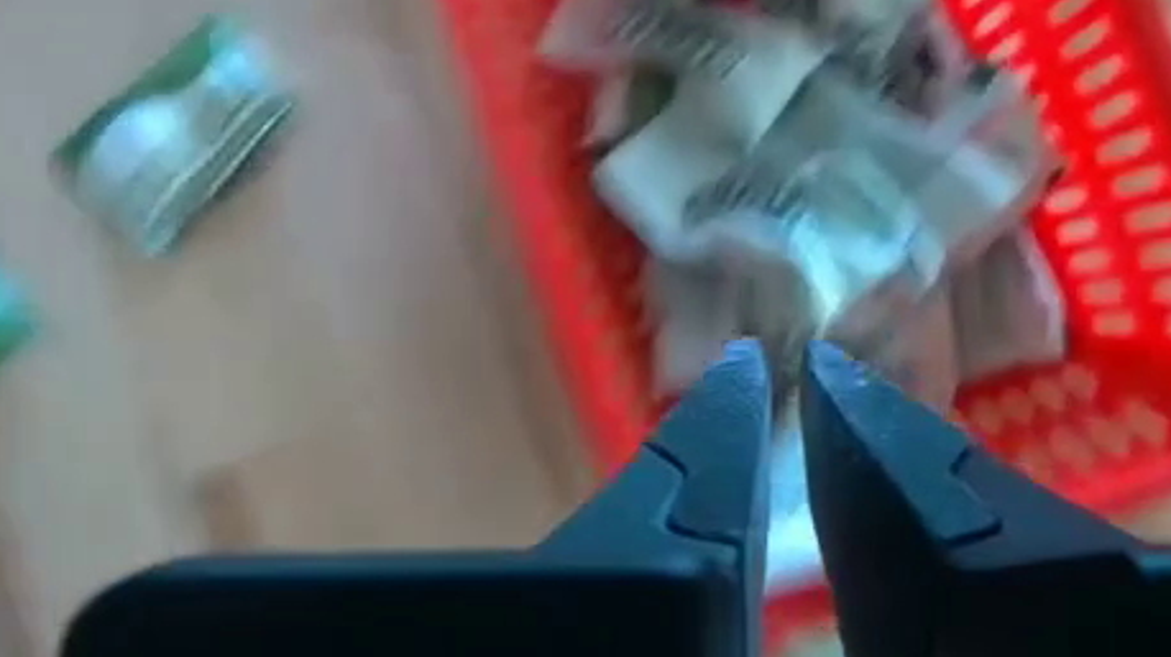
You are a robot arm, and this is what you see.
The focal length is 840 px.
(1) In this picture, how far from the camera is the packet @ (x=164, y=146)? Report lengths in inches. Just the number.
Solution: 7.6
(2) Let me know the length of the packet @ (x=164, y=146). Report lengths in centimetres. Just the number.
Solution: 5.5
